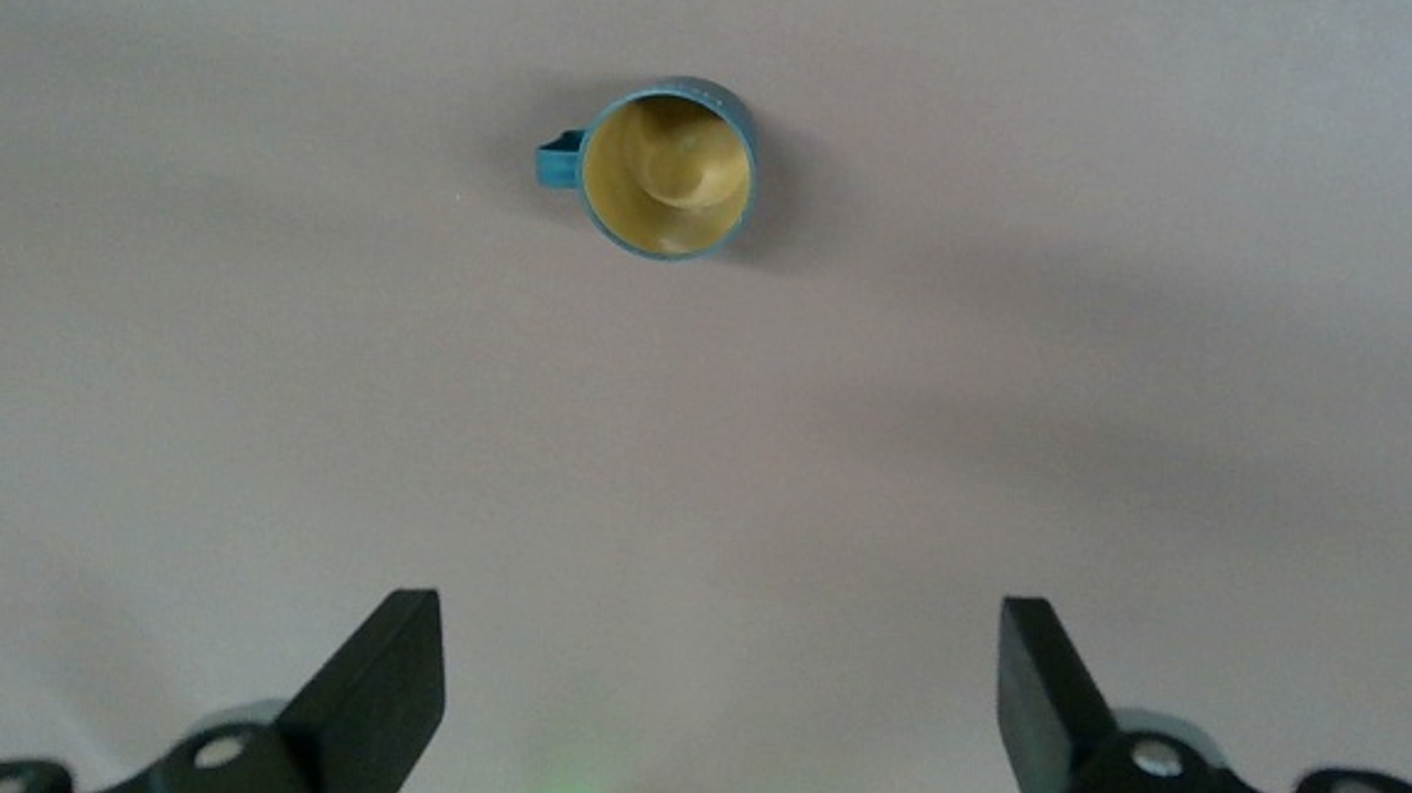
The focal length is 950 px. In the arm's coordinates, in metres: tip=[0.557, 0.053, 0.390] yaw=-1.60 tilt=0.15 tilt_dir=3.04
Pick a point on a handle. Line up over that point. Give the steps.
Handle: at (553, 158)
Where the gripper would land: (772, 197)
Gap right in the image ≈ -0.102 m
Gap up in the image ≈ 0.034 m
Image right, in the arm's axes = (cos(yaw), sin(yaw)) = (cos(-1.60), sin(-1.60)) = (-0.029, -1.000)
Image up, in the arm's axes = (-sin(yaw), cos(yaw)) = (1.000, -0.029)
Move = gap right * image right + gap up * image up = -0.102 * (-0.029, -1.000) + 0.034 * (1.000, -0.029) = (0.037, 0.101) m
New position = tip + move = (0.557, 0.053) + (0.037, 0.101) = (0.594, 0.154) m
Length of the move = sqrt(0.037^2 + 0.101^2) = 0.108 m
Already lined up (within 0.02 m)? 0.108 >= 0.02, so no
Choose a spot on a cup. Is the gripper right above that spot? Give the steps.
Cup: at (664, 170)
Where the gripper would land: (772, 197)
Gap right in the image ≈ -0.060 m
Gap up in the image ≈ 0.015 m
Image right, in the arm's axes = (cos(yaw), sin(yaw)) = (cos(-1.60), sin(-1.60)) = (-0.029, -1.000)
Image up, in the arm's axes = (-sin(yaw), cos(yaw)) = (1.000, -0.029)
Move = gap right * image right + gap up * image up = -0.060 * (-0.029, -1.000) + 0.015 * (1.000, -0.029) = (0.017, 0.060) m
New position = tip + move = (0.557, 0.053) + (0.017, 0.060) = (0.574, 0.113) m
Length of the move = sqrt(0.017^2 + 0.060^2) = 0.062 m
Lined up (within 0.02 m)? 0.062 >= 0.02, so no
